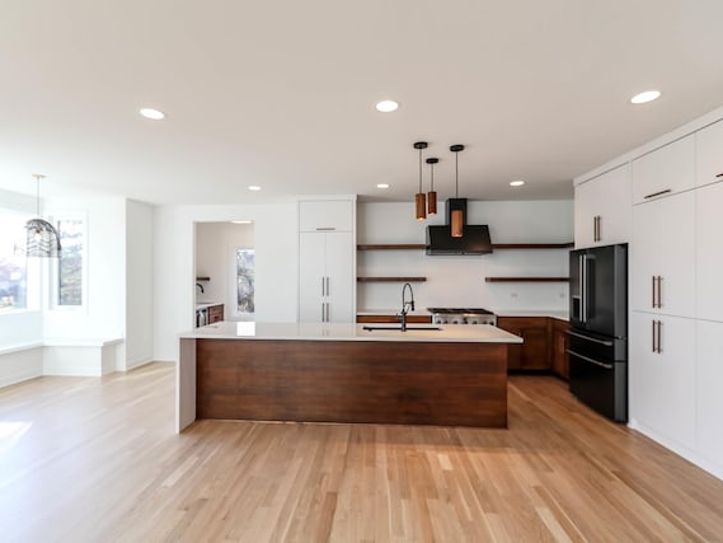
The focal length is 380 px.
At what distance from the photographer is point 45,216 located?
559cm

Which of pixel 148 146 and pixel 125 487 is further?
pixel 148 146

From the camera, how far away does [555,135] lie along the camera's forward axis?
3.11m

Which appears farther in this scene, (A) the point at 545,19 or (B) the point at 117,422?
(B) the point at 117,422

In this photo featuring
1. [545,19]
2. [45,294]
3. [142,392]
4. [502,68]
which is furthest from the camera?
[45,294]

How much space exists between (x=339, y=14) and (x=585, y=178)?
373 cm

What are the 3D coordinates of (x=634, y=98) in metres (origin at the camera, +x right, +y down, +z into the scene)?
(1.73, -1.09, 2.46)

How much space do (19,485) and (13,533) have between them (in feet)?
1.97

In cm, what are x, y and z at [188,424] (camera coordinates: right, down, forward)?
(-159, 140, 351)

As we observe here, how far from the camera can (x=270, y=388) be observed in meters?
3.62

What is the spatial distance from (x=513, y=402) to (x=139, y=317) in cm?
536

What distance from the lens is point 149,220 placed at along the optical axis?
6081 millimetres

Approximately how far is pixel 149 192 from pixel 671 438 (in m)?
6.20

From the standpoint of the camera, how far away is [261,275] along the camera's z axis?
20.0ft

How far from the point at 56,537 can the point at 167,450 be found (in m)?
0.99

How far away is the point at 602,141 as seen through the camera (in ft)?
10.8

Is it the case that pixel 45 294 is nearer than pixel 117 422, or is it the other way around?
pixel 117 422

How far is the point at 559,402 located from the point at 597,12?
3.75 meters

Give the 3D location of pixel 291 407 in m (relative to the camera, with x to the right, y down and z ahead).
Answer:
(-0.66, 1.28, 3.60)

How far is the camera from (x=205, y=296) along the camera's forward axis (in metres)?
8.24

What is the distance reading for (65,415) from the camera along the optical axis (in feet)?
12.2

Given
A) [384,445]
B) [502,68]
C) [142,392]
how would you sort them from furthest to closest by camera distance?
[142,392]
[384,445]
[502,68]

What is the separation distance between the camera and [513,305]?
592cm
